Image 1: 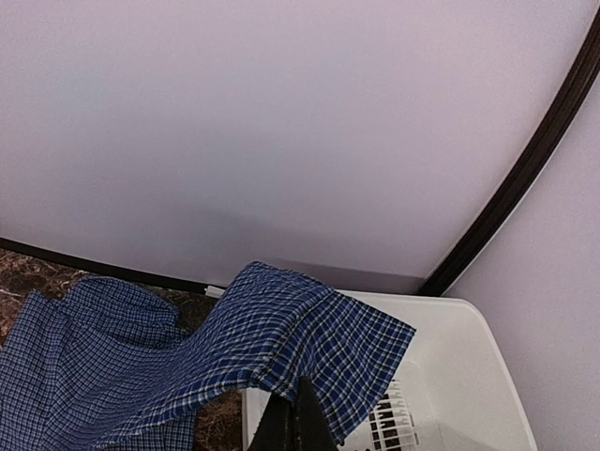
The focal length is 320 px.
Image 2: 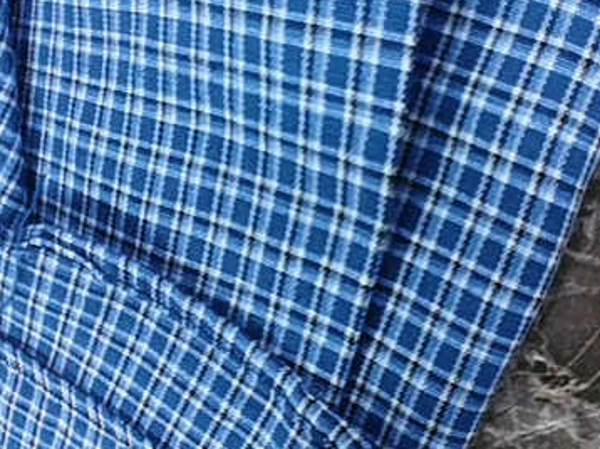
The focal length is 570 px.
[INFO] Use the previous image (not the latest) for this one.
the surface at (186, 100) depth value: 13 in.
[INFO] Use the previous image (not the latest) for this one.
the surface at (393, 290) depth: 23 in.
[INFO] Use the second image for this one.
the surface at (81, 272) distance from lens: 4 in.
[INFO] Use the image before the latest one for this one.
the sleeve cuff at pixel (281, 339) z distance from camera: 4 in.
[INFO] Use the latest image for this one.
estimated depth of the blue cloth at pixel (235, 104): 4 in.
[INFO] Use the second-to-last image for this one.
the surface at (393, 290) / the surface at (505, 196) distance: 11 in.
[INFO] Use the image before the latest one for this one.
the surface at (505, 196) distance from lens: 17 in.
